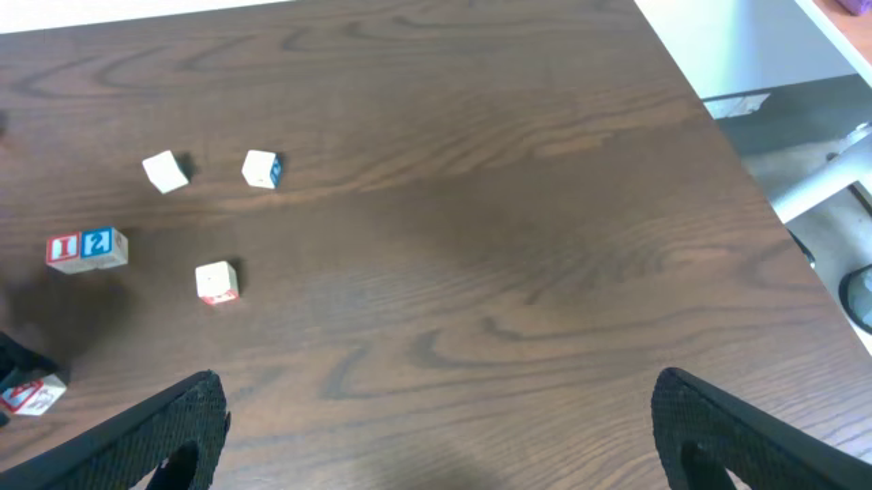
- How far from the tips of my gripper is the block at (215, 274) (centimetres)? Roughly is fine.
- Roughly 40 cm
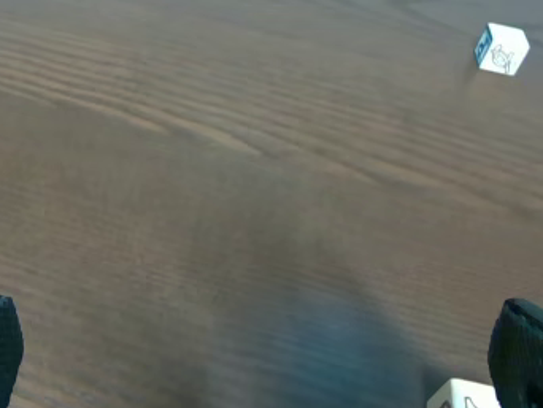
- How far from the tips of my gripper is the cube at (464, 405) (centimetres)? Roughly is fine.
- Roughly 15 cm
